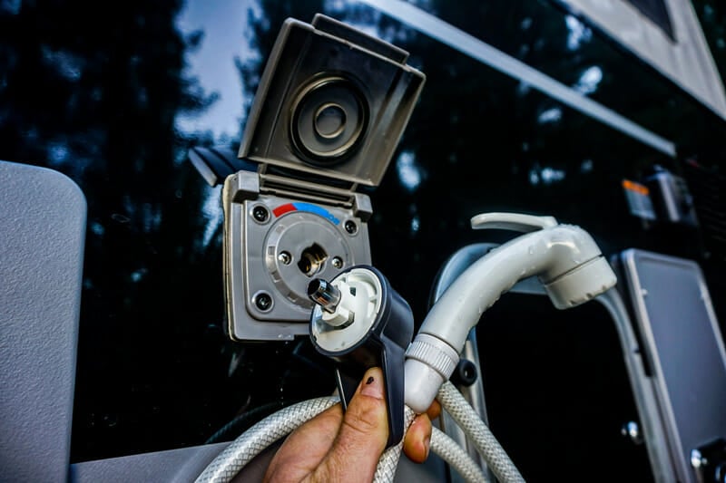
Prompt: the hose connector nut how wide
(in centimeters)
Response: About 3 centimeters.

Prompt: How much does the hose connector nut measure along its longest side in centimeters?
Response: About 4 centimeters.

Prompt: Please tell me how long the blue indicator stripe @ <316, 211> is. (in centimeters)
Response: About 4 centimeters.

Prompt: For this image, determine the depth of the blue indicator stripe @ <316, 211>. (in centimeters)
Response: About 43 centimeters.

Prompt: What's the camera's distance to the hose connector nut in centimeters?
Response: About 33 centimeters.

